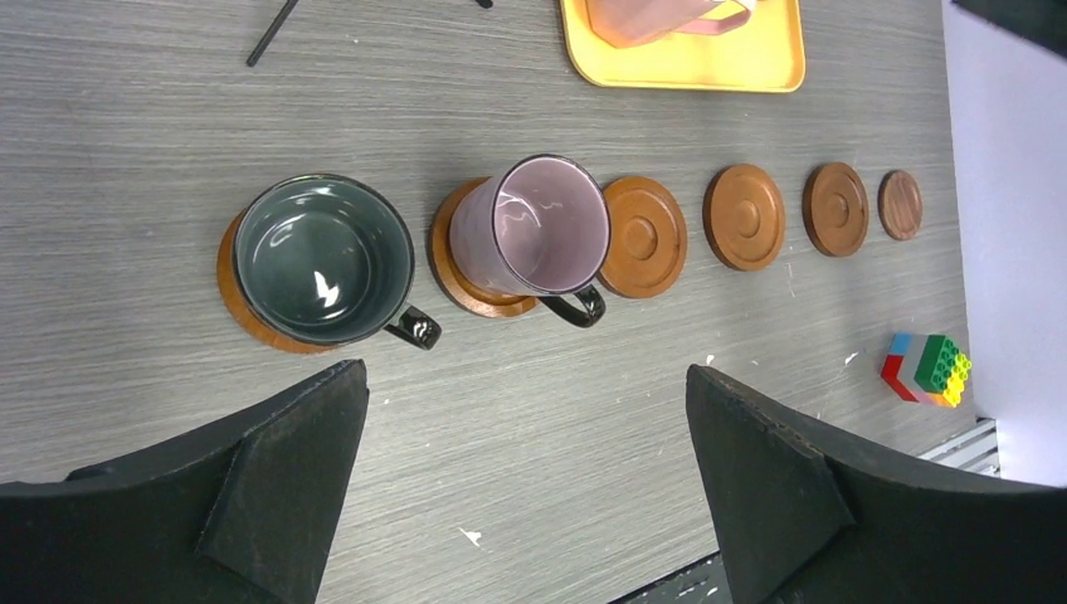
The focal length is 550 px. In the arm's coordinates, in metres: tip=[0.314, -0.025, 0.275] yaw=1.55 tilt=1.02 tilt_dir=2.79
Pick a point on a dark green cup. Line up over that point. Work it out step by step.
Dark green cup: at (324, 254)
Spot straight below the gripper: (356, 353)
Offset right in the picture ≈ -0.025 m
Offset up in the picture ≈ 0.065 m
Picture right, in the arm's axes = (cos(yaw), sin(yaw)) = (cos(1.55), sin(1.55)) = (0.021, 1.000)
Picture up, in the arm's axes = (-sin(yaw), cos(yaw)) = (-1.000, 0.021)
Move = offset right * picture right + offset up * picture up = -0.025 * (0.021, 1.000) + 0.065 * (-1.000, 0.021) = (-0.066, -0.024) m
New position = tip + move = (0.314, -0.025) + (-0.066, -0.024) = (0.248, -0.049) m
Length of the move = sqrt((-0.066)^2 + (-0.024)^2) = 0.070 m
Lined up to begin with (within 0.02 m)? 0.070 >= 0.02, so no
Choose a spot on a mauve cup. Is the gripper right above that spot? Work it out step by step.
Mauve cup: at (531, 227)
Spot straight below the gripper: (356, 353)
Offset right in the picture ≈ 0.128 m
Offset up in the picture ≈ 0.099 m
Picture right, in the arm's axes = (cos(yaw), sin(yaw)) = (cos(1.55), sin(1.55)) = (0.021, 1.000)
Picture up, in the arm's axes = (-sin(yaw), cos(yaw)) = (-1.000, 0.021)
Move = offset right * picture right + offset up * picture up = 0.128 * (0.021, 1.000) + 0.099 * (-1.000, 0.021) = (-0.096, 0.130) m
New position = tip + move = (0.314, -0.025) + (-0.096, 0.130) = (0.218, 0.105) m
Length of the move = sqrt((-0.096)^2 + 0.130^2) = 0.162 m
Lined up (within 0.02 m)? 0.162 >= 0.02, so no
